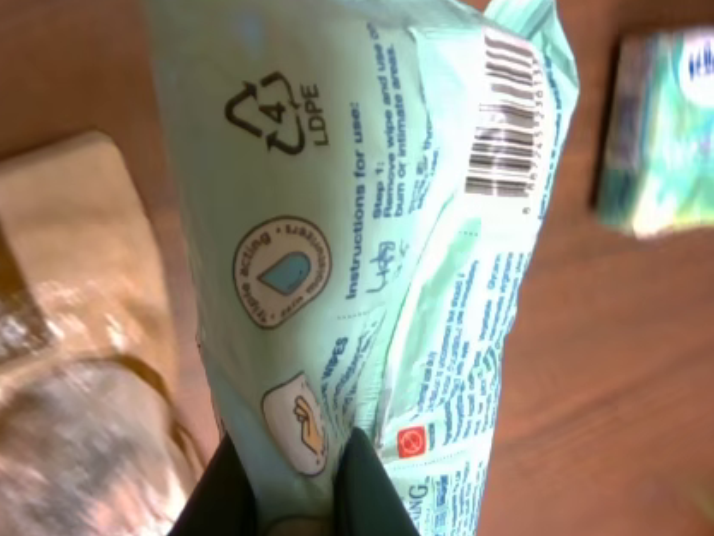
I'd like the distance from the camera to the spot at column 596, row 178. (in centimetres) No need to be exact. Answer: 25 cm.
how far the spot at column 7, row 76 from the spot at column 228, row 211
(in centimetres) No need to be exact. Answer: 15 cm.
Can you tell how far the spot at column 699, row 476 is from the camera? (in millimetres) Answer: 371 mm.
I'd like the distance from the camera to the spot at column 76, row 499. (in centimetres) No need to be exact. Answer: 21 cm.
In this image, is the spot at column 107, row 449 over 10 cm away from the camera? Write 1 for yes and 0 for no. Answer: 1
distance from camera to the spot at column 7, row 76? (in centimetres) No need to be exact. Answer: 16 cm.
